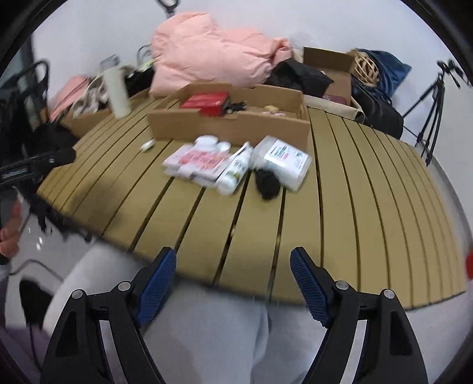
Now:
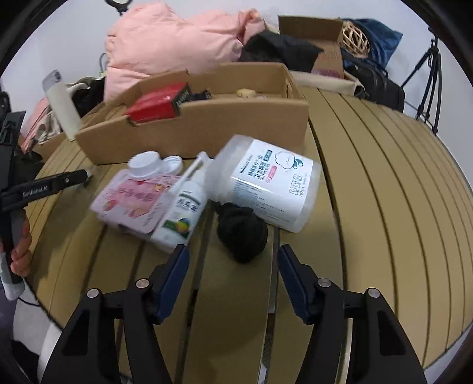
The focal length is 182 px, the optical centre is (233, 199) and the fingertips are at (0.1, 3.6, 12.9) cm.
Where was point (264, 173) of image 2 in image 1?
[281, 156]
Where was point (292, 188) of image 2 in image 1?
[295, 165]
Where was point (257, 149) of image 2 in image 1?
[279, 144]
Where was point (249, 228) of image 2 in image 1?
[271, 180]
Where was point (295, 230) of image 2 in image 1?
[294, 189]
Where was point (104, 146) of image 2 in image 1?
[171, 126]
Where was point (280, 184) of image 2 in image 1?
[289, 162]
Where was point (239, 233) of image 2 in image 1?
[266, 182]
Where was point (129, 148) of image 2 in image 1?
[191, 131]
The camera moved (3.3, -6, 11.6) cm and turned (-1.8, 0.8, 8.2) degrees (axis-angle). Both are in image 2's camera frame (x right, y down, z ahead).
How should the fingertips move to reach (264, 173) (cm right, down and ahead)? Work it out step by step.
In image 1: (281, 156)
Lens distortion: too large to triangulate
Estimated depth ≈ 12.7 cm
Right of the camera = (x - centre x) * depth / focal length = (264 - 233) * 12.7 / 182 = 2.2 cm
Down from the camera = (y - centre y) * depth / focal length = (173 - 199) * 12.7 / 182 = -1.8 cm
Offset = (right, down, depth) - fingertips = (2.2, -1.8, 12.7) - (0.1, 3.6, 12.9) = (2.1, -5.4, -0.2) cm
Between the fingers? no
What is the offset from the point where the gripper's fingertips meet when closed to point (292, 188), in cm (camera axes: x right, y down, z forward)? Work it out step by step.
In image 1: (295, 165)
Lens distortion: too large to triangulate
Estimated depth ≈ 12.0 cm
Right of the camera = (x - centre x) * depth / focal length = (292 - 233) * 12.0 / 182 = 3.9 cm
Down from the camera = (y - centre y) * depth / focal length = (188 - 199) * 12.0 / 182 = -0.7 cm
Offset = (right, down, depth) - fingertips = (3.9, -0.7, 12.0) - (0.1, 3.6, 12.9) = (3.8, -4.3, -0.9) cm
Between the fingers? no
